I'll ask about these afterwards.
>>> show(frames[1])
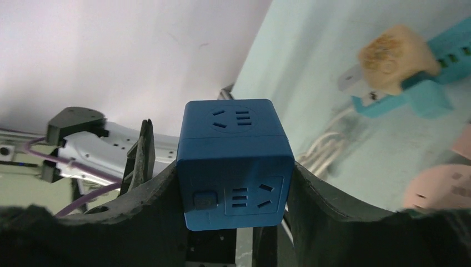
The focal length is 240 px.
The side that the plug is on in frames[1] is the right.
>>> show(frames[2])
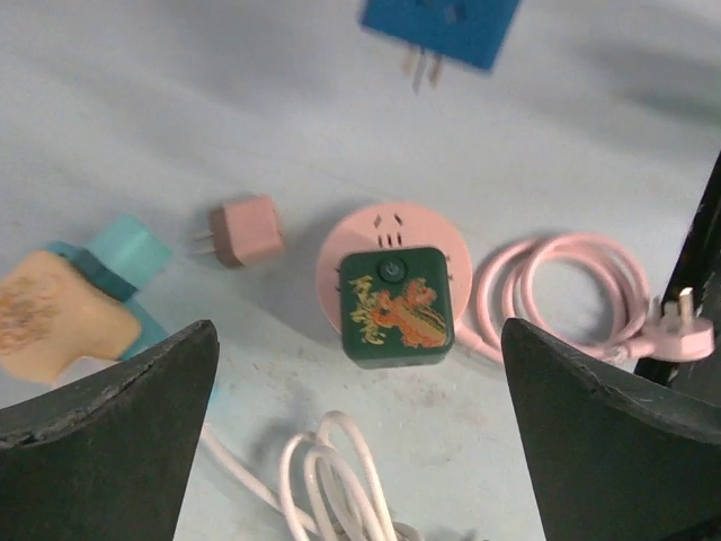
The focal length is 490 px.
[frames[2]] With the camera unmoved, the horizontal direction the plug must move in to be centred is right.
